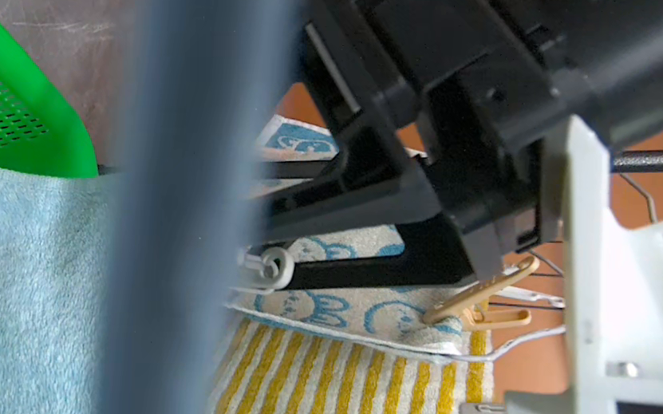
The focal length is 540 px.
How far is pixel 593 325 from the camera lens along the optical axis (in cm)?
14.6

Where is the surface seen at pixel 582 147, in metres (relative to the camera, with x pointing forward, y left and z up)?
(0.147, -0.052, 0.013)

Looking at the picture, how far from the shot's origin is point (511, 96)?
141mm

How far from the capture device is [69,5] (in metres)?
0.495

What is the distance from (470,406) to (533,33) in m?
0.303

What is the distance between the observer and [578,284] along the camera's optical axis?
148 mm

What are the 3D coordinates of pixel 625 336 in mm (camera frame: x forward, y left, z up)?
(161, -65, -28)

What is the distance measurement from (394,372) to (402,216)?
298 mm

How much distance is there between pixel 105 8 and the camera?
1.892 ft

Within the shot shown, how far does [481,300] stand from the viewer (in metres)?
0.401

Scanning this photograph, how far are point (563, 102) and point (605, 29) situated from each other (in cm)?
2.6

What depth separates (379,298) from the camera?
0.433 metres

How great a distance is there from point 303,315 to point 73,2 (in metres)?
0.377

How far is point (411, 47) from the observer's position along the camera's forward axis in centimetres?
14.5

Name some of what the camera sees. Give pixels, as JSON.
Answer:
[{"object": "light blue wire hanger", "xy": [206, 141]}]
